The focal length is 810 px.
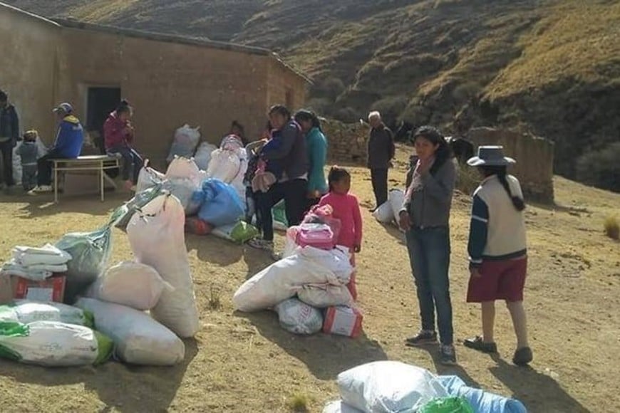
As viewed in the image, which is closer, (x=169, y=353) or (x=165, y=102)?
(x=169, y=353)

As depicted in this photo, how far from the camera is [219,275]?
7.50 meters

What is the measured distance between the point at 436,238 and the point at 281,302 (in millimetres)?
1311

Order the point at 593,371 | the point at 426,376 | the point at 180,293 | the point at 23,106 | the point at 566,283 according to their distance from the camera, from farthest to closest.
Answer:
the point at 23,106 > the point at 566,283 > the point at 593,371 > the point at 180,293 > the point at 426,376

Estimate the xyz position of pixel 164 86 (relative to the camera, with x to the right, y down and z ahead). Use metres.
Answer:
(-2.80, -2.30, 15.48)

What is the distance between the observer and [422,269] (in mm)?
6156

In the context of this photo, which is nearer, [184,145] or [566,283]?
[566,283]

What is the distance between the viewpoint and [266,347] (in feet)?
19.0

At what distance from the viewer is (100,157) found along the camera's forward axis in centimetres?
1143

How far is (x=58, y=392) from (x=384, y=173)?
8231mm

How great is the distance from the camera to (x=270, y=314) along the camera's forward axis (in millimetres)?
6461

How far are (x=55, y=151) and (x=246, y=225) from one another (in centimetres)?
401

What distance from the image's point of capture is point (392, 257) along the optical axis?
10000mm

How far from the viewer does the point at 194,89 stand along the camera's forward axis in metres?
15.6

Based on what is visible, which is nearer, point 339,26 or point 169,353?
point 169,353

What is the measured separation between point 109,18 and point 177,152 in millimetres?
49099

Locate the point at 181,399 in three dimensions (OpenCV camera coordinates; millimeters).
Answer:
(-741, 1115, 4645)

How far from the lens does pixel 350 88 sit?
48500mm

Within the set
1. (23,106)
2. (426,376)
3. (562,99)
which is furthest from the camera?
(562,99)

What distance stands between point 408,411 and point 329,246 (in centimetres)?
246

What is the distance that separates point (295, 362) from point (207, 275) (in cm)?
204

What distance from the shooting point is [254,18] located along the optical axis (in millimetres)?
62875

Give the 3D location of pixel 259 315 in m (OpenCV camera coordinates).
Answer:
(-0.40, 0.87, 6.38)
